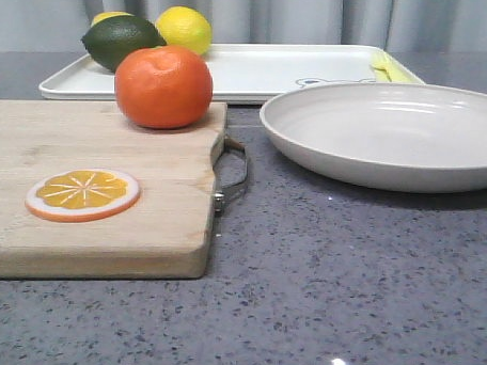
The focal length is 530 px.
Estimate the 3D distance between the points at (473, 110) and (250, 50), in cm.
36.7
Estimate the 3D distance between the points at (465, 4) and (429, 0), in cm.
7.8
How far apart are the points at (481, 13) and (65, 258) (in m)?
0.759
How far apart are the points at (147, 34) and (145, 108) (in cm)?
26.1
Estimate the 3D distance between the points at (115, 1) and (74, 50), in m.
0.092
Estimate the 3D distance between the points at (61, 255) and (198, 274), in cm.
6.1
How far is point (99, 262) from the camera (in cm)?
23.2
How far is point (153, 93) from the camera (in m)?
0.353
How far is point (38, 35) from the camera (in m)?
0.748
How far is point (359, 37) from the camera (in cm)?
75.9
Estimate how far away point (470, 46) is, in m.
0.804
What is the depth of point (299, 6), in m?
0.746
